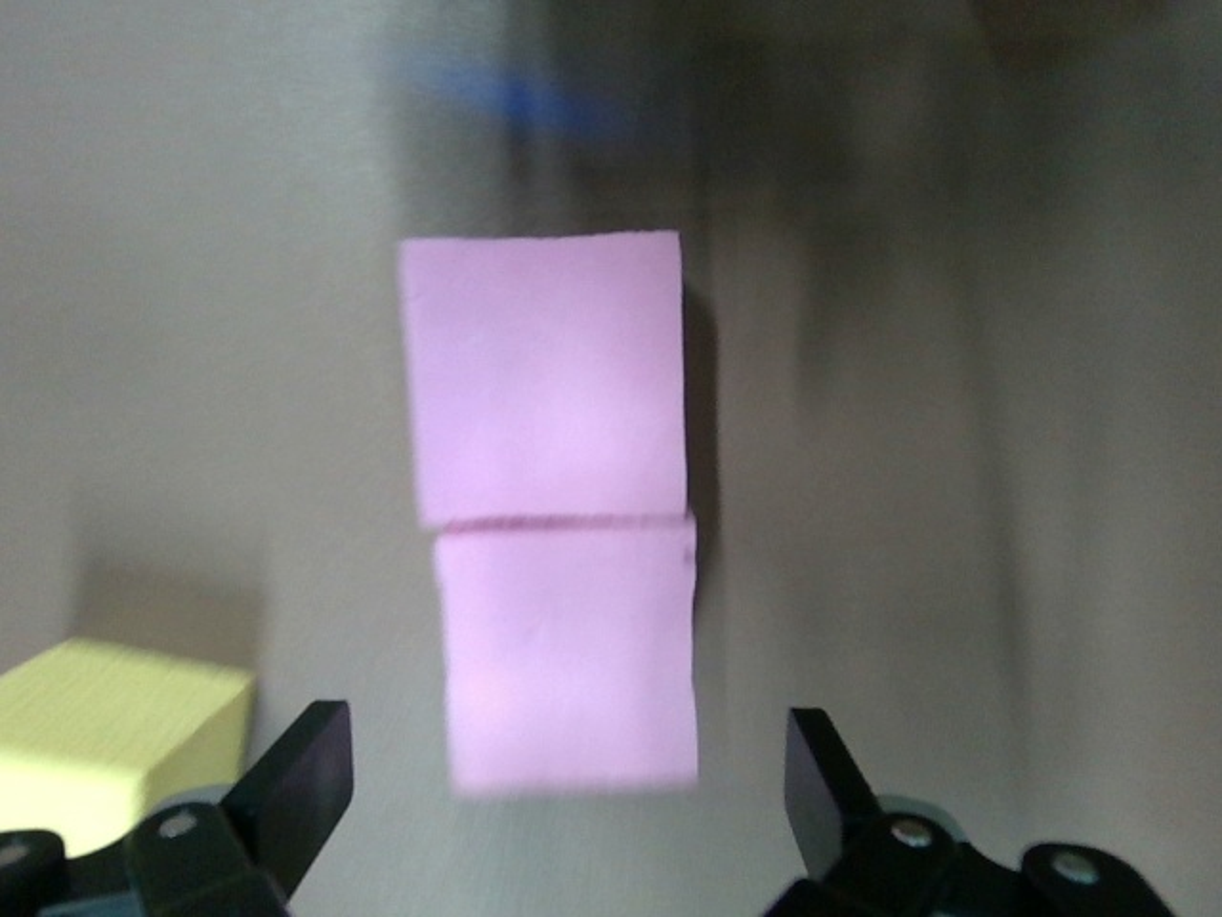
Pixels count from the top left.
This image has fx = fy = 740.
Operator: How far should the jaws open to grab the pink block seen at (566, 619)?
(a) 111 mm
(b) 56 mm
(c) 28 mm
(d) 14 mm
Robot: (b)
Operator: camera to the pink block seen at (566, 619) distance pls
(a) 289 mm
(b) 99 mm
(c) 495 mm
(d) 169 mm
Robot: (d)
